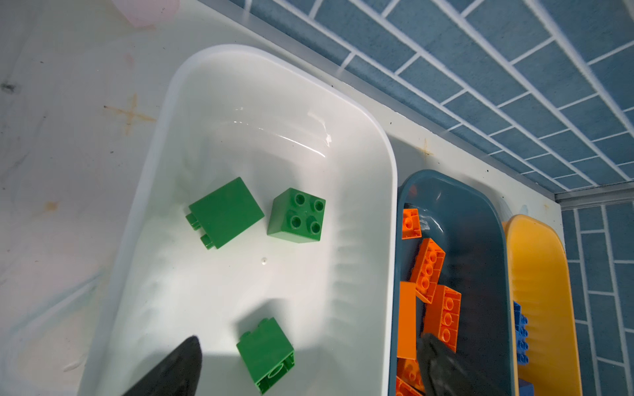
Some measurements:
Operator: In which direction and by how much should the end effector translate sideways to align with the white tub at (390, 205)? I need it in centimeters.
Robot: 6.7 centimeters to the right.
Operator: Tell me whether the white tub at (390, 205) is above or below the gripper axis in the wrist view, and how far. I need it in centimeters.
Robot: 1.5 centimeters up.
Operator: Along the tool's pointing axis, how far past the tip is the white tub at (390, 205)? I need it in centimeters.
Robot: Around 9.7 centimeters.
